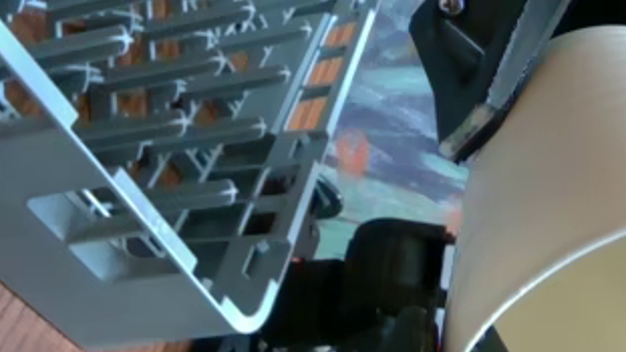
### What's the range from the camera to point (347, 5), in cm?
56.6

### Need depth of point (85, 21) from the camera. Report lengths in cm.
40.4

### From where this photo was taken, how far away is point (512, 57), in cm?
11.8

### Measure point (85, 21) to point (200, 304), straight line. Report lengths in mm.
179

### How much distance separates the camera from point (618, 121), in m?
0.086

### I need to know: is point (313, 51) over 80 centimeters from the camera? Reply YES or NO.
NO.

